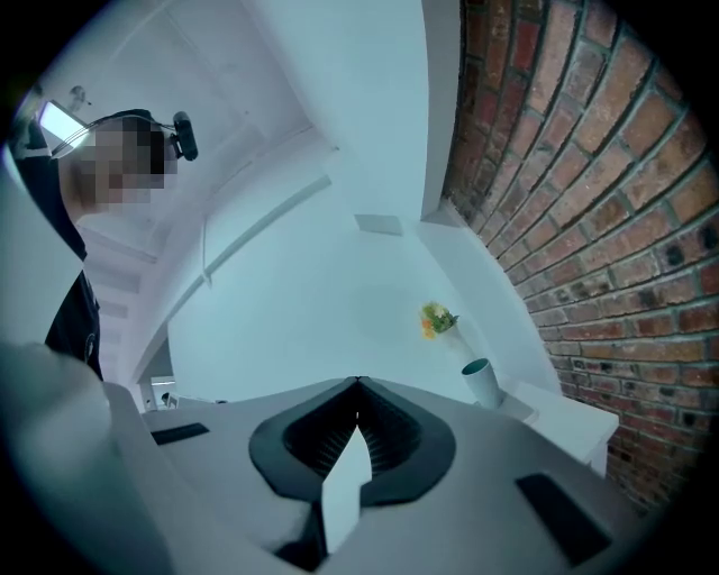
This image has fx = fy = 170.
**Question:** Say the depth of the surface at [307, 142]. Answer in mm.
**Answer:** approx. 1161 millimetres

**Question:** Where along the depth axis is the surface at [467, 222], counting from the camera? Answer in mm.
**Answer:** approx. 577 millimetres

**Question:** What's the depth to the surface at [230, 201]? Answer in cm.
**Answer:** approx. 122.3 centimetres

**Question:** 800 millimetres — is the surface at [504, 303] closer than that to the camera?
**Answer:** yes

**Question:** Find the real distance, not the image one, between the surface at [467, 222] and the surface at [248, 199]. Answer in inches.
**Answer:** approx. 60.4 inches

